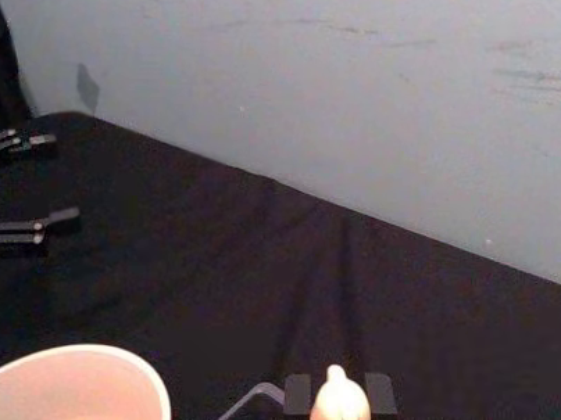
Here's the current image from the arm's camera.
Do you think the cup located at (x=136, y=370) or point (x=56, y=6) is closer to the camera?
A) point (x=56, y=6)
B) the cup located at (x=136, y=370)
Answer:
B
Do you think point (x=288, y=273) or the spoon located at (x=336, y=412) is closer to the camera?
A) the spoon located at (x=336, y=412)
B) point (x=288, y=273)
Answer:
A
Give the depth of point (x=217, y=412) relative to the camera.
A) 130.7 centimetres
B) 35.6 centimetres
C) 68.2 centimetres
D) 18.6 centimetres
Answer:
B
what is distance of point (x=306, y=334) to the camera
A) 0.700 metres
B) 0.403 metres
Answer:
B
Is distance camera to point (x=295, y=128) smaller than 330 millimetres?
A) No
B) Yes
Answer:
A
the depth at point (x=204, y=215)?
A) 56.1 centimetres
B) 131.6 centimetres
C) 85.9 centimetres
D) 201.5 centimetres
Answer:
A
